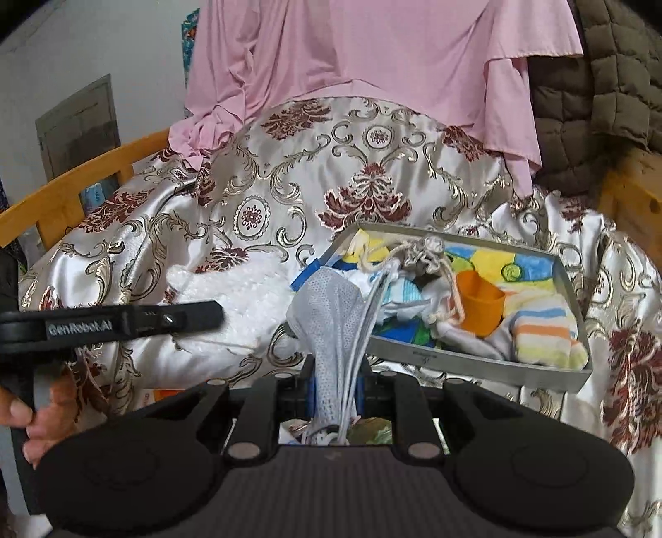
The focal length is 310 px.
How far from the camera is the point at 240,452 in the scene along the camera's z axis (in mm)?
55

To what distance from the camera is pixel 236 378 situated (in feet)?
0.99

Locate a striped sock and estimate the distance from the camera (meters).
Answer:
(541, 335), 0.241 meters

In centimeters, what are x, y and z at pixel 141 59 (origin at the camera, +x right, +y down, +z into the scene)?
(-86.2, -102.1, 87.1)

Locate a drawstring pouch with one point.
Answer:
(426, 256)

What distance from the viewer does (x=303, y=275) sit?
0.40 meters

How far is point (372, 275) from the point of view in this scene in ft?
1.11

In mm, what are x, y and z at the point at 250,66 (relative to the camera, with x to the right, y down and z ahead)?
(-285, -749, 811)

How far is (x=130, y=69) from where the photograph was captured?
0.90 m

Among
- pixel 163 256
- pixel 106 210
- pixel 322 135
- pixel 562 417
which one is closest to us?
pixel 562 417

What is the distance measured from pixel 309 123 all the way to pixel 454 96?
19.41 inches

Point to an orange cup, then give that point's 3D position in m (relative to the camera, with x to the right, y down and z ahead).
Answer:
(480, 306), at (0.148, 0.018, 0.288)

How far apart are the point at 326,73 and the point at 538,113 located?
627 mm

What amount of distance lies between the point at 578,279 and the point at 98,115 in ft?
6.42

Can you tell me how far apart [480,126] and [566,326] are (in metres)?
0.64

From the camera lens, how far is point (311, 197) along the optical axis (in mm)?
529

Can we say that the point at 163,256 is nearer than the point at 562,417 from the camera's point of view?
No

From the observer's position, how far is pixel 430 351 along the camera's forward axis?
279 millimetres

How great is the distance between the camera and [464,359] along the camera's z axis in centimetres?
26.8

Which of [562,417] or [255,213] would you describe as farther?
[255,213]

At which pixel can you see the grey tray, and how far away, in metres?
[476,360], 0.264 metres
